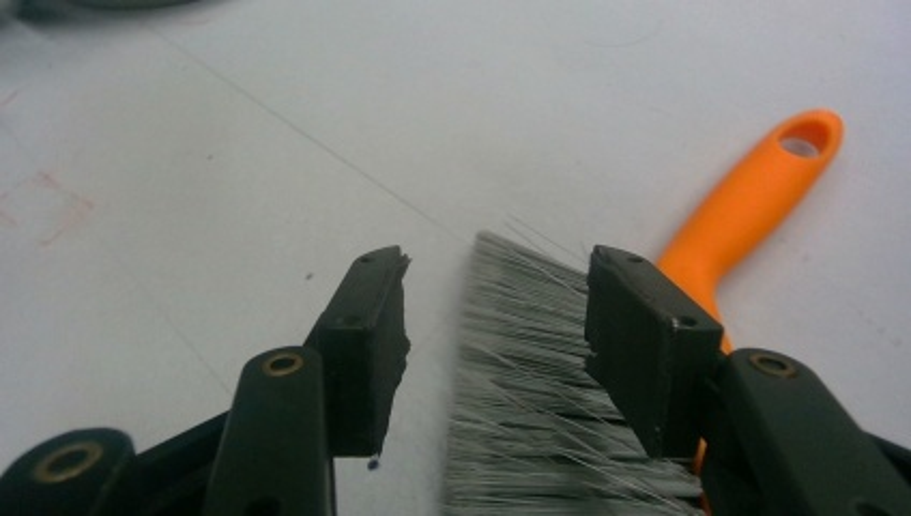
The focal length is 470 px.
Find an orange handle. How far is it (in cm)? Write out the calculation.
Position in the image: (744, 209)
Edge pixels: (725, 180), (781, 219)
Apparent size = √((781 - 725)² + (219 - 180)²) = 68 px
Actual size ≈ 2.4 cm
Distance = focal length · actual size / apparent size = 470 · 2.4 / 68 = 16.6 cm
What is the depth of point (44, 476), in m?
0.051
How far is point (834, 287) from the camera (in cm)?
15.6
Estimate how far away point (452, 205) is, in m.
0.186
